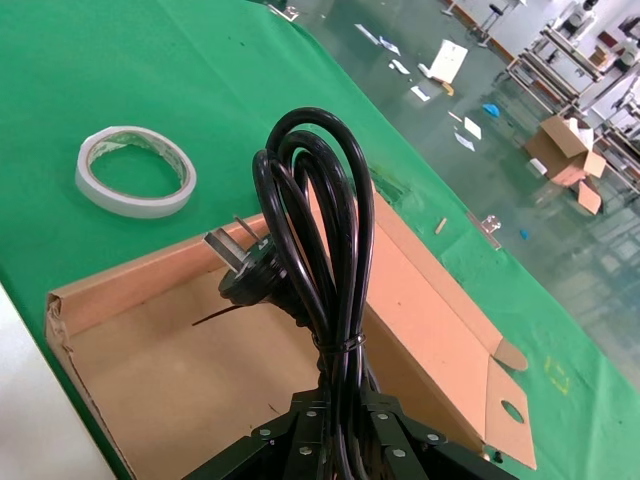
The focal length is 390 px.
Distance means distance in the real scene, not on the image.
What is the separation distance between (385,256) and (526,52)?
650.7cm

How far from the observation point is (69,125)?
32.6 centimetres

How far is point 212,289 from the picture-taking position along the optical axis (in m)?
0.303

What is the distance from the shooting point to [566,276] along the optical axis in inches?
110.41

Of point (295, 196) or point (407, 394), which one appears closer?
point (295, 196)

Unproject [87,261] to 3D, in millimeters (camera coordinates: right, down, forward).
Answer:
(-161, 13, 266)

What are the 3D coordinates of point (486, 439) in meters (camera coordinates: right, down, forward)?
(0.122, 0.146, 0.288)

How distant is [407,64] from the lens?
11.966 feet

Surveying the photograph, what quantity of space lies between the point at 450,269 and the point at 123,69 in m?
0.441

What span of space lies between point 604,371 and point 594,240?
3715 mm

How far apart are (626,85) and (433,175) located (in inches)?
271.49

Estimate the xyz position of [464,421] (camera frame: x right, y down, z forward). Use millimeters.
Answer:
(106, 134, 290)

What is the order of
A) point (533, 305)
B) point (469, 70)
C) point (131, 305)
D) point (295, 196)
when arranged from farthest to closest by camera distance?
point (469, 70) → point (533, 305) → point (131, 305) → point (295, 196)

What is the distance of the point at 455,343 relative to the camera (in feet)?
1.261

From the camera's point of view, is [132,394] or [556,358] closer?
[132,394]

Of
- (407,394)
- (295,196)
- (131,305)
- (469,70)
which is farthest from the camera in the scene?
(469,70)

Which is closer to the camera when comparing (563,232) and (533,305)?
(533,305)

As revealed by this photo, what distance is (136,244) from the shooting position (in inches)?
11.55

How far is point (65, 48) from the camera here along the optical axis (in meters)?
0.377

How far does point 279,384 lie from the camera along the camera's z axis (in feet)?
0.933

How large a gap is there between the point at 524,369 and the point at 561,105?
21.173ft

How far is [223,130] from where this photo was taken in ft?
1.409

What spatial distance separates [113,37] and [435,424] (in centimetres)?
50.1
